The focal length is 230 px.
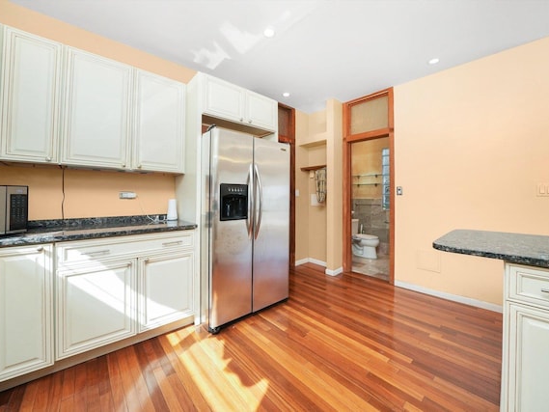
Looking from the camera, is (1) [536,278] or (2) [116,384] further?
(2) [116,384]

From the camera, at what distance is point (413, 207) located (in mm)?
2913

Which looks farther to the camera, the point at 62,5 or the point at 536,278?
the point at 62,5

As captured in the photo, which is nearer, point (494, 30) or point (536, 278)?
point (536, 278)

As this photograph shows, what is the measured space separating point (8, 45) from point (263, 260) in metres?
2.49

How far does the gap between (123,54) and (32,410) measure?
2.82m

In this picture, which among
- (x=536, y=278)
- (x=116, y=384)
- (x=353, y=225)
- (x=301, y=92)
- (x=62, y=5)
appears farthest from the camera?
(x=353, y=225)

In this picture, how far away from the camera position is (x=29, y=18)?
1800 millimetres

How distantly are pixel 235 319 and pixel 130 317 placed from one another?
0.89 meters

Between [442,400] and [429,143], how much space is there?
101 inches

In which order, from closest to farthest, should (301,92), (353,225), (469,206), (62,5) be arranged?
(62,5) → (469,206) → (301,92) → (353,225)

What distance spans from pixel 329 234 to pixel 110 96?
3.06 m

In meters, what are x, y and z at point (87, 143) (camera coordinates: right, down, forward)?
(-1.50, -0.50, 1.78)

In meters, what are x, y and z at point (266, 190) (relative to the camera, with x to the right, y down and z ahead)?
(-0.08, -0.15, 2.26)

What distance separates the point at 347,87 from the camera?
3.08 meters

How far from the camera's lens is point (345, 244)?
141 inches

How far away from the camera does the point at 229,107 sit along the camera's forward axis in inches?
88.2

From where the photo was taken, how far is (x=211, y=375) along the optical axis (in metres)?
1.48

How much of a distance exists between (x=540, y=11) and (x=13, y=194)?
413 centimetres

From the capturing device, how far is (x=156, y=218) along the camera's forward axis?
2387 mm

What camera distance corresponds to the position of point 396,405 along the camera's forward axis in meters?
1.28

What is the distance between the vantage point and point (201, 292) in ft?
6.82

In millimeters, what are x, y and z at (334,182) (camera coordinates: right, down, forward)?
(900, -349, 3421)
